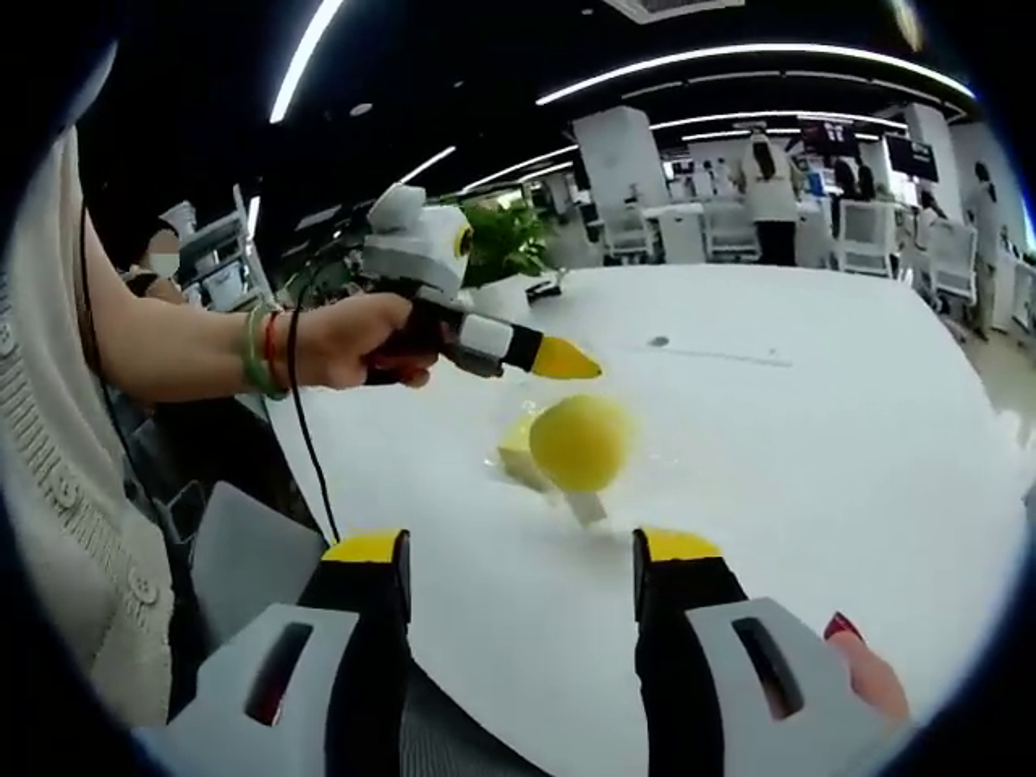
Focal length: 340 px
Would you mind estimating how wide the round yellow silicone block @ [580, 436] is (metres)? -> Around 0.075 m, I'd say.
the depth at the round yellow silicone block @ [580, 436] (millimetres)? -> Roughly 240 mm.
